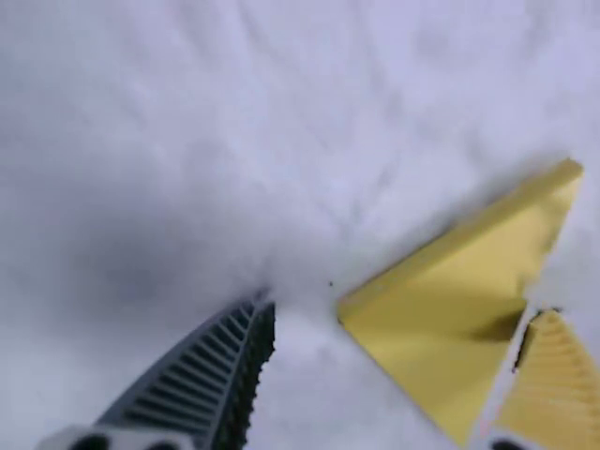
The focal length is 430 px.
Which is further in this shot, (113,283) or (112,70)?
(113,283)

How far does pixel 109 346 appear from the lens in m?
0.134

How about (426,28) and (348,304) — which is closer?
(426,28)

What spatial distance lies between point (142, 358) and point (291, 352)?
0.047 meters

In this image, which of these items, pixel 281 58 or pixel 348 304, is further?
pixel 348 304

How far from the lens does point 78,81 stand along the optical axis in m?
0.094

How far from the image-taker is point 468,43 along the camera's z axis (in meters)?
0.092

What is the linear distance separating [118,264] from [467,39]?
103 mm

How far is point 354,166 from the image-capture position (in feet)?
0.345

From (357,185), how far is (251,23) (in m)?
0.045

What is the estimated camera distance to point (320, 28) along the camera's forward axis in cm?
9.0

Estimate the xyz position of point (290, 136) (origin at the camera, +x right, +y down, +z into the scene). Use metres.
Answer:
(0.000, -0.020, 0.100)

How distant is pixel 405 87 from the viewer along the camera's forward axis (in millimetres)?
95

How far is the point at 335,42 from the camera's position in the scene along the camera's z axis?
0.297 feet

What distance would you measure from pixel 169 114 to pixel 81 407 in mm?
111

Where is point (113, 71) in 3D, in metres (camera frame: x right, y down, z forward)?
(-0.038, -0.032, 0.093)

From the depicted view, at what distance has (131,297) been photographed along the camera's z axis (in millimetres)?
125

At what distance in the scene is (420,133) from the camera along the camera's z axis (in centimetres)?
10.2

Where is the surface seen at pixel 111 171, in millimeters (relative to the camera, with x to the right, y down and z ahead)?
(-44, -12, 105)

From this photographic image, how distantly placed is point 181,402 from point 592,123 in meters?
0.111

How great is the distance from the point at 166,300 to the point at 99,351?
0.102 ft
